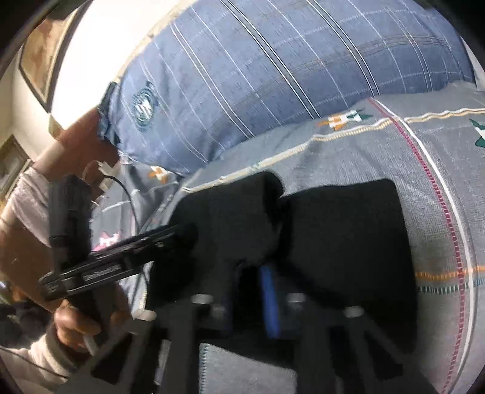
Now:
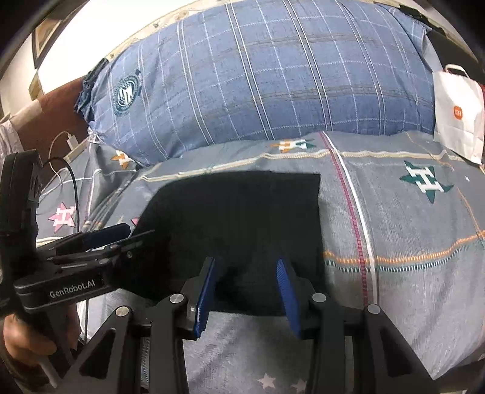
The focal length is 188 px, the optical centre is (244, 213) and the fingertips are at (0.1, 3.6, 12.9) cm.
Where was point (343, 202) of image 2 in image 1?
[429, 187]
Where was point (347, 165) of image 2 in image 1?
[418, 134]
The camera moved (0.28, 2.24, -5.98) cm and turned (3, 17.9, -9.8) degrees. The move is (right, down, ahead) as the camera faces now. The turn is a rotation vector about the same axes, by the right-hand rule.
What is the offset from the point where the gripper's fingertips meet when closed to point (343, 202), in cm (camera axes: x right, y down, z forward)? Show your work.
In image 1: (429, 187)
Lens distortion: too large to triangulate
Depth: about 20.6 cm
Right of the camera: about 12.2 cm
Down from the camera: about -1.4 cm
From the fingertips = (right, down, depth) - fingertips = (12.2, -1.4, 20.6) - (0.1, 3.6, 12.9) = (12.1, -5.0, 7.7) cm
If I closed now, would that point be between the fingertips? no
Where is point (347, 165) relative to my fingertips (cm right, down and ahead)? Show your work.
In image 1: (418, 134)
Lens distortion: too large to triangulate
Depth: about 25.2 cm
Right of the camera: about 16.0 cm
Down from the camera: about -7.5 cm
From the fingertips = (right, down, depth) - fingertips = (16.0, -7.5, 25.2) - (0.1, 3.6, 12.9) = (15.9, -11.1, 12.3) cm
If I closed now, would that point be between the fingertips? no
